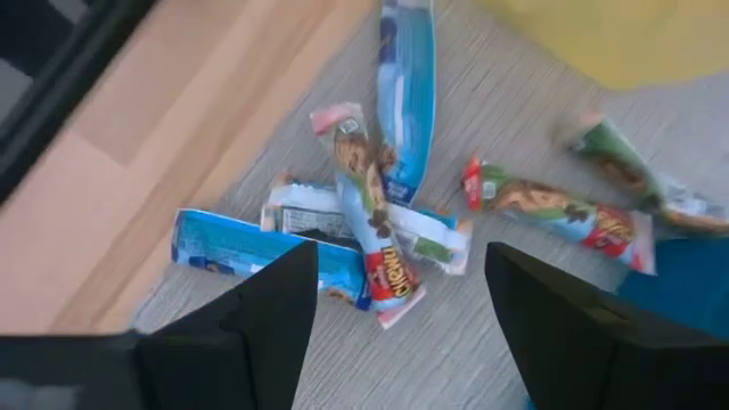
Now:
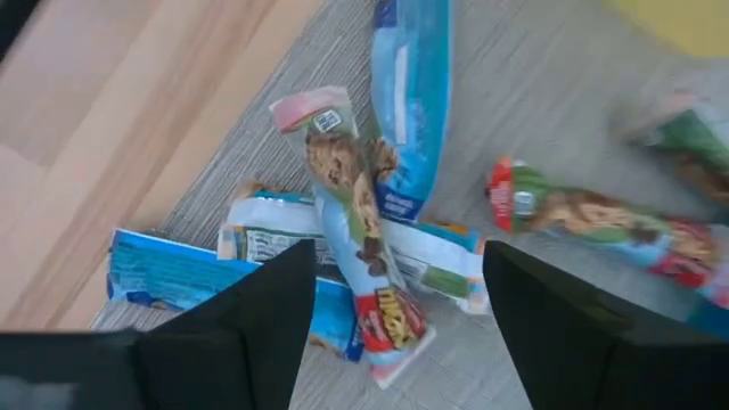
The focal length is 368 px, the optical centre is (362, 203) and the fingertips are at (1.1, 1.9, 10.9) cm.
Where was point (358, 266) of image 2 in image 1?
[369, 230]
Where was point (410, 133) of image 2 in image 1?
[406, 138]
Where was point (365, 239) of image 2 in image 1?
[374, 211]
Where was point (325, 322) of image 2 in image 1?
[342, 278]
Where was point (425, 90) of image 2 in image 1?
[416, 108]
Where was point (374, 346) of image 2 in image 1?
[379, 295]
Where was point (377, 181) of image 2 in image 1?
[382, 172]
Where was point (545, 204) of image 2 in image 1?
[503, 190]
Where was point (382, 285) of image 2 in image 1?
[386, 244]
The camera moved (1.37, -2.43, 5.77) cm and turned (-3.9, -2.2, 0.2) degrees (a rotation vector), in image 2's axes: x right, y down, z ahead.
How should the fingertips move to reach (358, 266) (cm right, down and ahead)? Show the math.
Match in image 1: (369, 230)
Lens distortion: small
Without the rotation = (369, 230) rotated by (3.9, 2.2, -0.2) degrees = (383, 205)
Disparity in y = 205 − 266 = -61 px
Pixels from centre = 205 − 203 = 2 px
Depth = (focal length × move down − pixels from centre × move ahead) ÷ disparity = (368 × (-2.43) − 2 × 5.77) ÷ (-61) = (-894.24 − 11.54) ÷ (-61) = -905.78 ÷ (-61) = 14.8 cm
Right of the camera = (x − centre x) × depth ÷ focal length = (358 − 362) × 14.8 ÷ 368 = -0.2 cm
Down from the camera = (y − centre y) × depth ÷ focal length = (266 − 203) × 14.8 ÷ 368 = 2.5 cm
Offset = (right, down, depth) − fingertips = (-0.2, 2.5, 14.8) − (1.1, 1.9, 10.9) = (-1.3, 0.6, 3.9) cm
Between the fingers? no
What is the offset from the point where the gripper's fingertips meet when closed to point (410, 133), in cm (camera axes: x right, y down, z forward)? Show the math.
Match in image 1: (406, 138)
Lens distortion: small
Without the rotation = (406, 138) rotated by (3.9, 2.2, -0.2) degrees = (421, 111)
Disparity in y = 111 − 133 = -22 px
Pixels from centre = 111 − 203 = -92 px
Depth = (focal length × move down − pixels from centre × move ahead) ÷ disparity = (368 × (-2.43) − (-92) × 5.77) ÷ (-22) = (-894.24 − (-530.84)) ÷ (-22) = -363.4 ÷ (-22) = 16.5 cm
Right of the camera = (x − centre x) × depth ÷ focal length = (410 − 362) × 16.5 ÷ 368 = 2.2 cm
Down from the camera = (y − centre y) × depth ÷ focal length = (133 − 203) × 16.5 ÷ 368 = -3.1 cm
Offset = (right, down, depth) − fingertips = (2.2, -3.1, 16.5) − (1.1, 1.9, 10.9) = (1.1, -5.0, 5.6) cm
Between the fingers? no
